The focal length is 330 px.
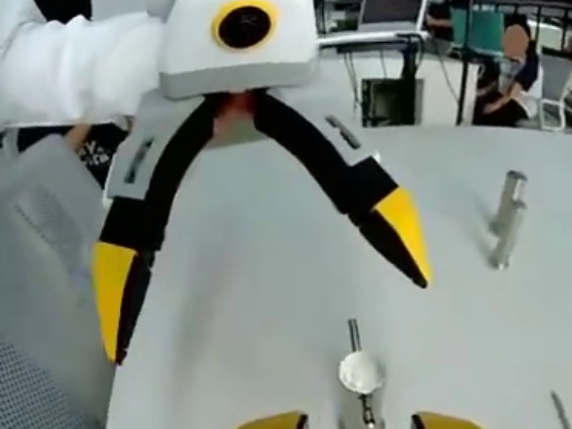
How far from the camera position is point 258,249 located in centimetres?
30.0

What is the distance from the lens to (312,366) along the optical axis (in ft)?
0.613

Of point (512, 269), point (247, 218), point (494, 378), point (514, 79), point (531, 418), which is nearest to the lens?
point (531, 418)

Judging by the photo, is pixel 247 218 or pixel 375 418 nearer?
pixel 375 418

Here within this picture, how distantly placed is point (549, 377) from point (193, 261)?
0.306 metres

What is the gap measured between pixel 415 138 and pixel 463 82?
4.790 feet

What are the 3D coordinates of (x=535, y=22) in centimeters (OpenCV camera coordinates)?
(341.7, -314.3, 321.9)

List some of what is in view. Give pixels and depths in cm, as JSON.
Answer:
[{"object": "pin", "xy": [361, 405], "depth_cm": 11.1}]

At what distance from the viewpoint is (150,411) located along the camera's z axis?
172mm

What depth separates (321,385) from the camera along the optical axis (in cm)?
17.4

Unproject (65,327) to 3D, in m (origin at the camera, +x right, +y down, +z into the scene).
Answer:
(-0.186, 0.080, 0.214)

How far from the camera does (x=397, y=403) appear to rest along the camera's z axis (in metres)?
0.154

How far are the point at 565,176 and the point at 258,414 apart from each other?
519mm

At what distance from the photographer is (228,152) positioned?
1.797ft

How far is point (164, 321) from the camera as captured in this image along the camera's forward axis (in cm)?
24.0

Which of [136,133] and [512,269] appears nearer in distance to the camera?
[136,133]

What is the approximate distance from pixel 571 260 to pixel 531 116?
83.99 inches

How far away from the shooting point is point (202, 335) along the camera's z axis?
0.221 metres
